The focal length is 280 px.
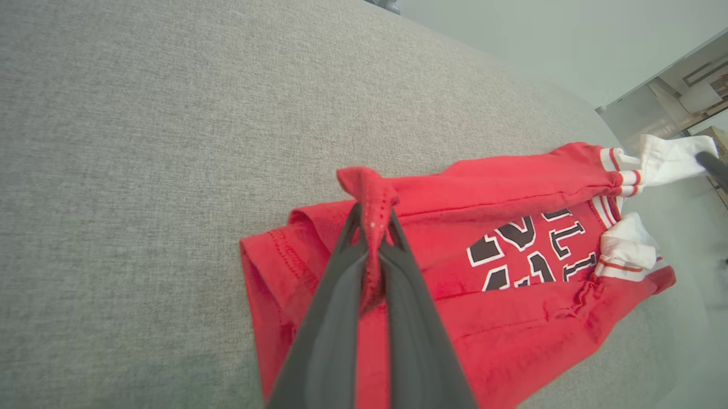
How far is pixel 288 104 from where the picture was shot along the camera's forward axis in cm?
18.7

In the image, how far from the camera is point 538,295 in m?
0.211

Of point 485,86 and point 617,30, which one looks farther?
point 617,30

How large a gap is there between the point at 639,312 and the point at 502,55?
0.740m

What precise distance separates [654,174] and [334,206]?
30.1cm

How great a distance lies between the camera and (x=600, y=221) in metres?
0.294

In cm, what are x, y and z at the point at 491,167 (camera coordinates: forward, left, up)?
(23.0, -10.7, 2.3)

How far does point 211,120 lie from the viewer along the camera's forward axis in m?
0.159

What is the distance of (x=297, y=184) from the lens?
0.164 meters

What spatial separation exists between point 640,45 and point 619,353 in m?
1.022

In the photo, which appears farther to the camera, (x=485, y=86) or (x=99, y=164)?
(x=485, y=86)

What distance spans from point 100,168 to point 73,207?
0.021 meters

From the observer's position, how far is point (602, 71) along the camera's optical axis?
2.900 feet

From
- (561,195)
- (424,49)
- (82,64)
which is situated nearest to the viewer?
(82,64)

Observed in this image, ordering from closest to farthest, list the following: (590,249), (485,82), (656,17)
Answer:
(590,249) < (485,82) < (656,17)

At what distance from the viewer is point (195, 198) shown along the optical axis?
0.138m

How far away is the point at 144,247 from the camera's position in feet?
0.398

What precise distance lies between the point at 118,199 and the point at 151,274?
38 millimetres

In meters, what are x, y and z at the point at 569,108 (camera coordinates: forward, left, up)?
(0.451, -0.344, 0.144)

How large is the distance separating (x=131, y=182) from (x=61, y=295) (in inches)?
2.11

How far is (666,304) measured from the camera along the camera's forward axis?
0.328 meters

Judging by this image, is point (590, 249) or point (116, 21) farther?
point (590, 249)

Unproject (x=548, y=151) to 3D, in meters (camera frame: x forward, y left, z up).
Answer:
(0.327, -0.222, 0.052)
